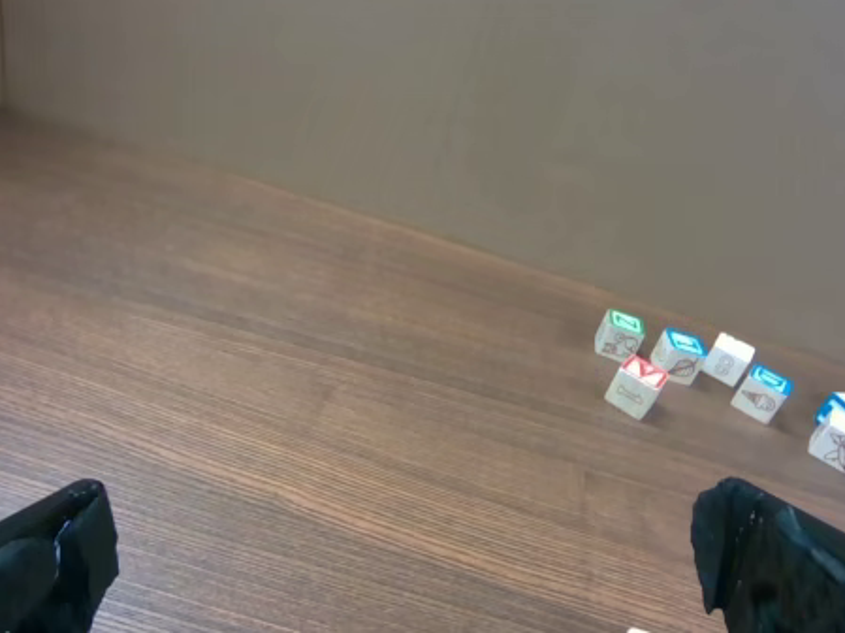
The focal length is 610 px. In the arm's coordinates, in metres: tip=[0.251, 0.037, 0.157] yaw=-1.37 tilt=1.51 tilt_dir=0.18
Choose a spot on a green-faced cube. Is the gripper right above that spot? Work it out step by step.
Green-faced cube: pixel (621, 330)
Where the gripper would land: below the image
Offset right in the image ≈ 0.209 m
Offset up in the image ≈ 0.349 m
Image right, in the arm's axes = (cos(yaw), sin(yaw)) = (cos(-1.37), sin(-1.37)) = (0.199, -0.980)
Image up, in the arm's axes = (-sin(yaw), cos(yaw)) = (0.980, 0.199)
Move = offset right · image right + offset up · image up = 0.209 · (0.199, -0.980) + 0.349 · (0.980, 0.199) = (0.384, -0.135) m
Goal = tip + move = (0.251, 0.037) + (0.384, -0.135) = (0.635, -0.098) m
Length of the move = √(0.384² + (-0.135)²) = 0.407 m
Lined up (within 0.02 m)? 0.407 ≥ 0.02, so no
